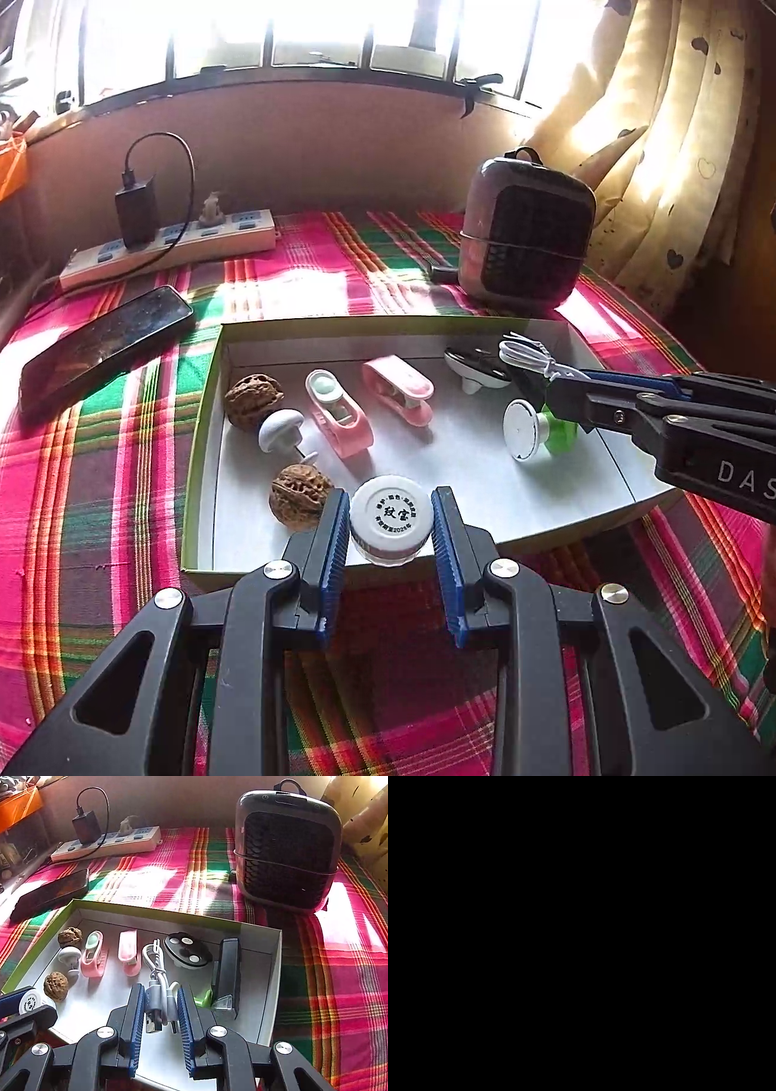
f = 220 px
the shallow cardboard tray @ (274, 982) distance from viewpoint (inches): 6.3
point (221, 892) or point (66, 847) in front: point (221, 892)
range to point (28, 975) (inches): 7.2
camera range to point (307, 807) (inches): 6.3
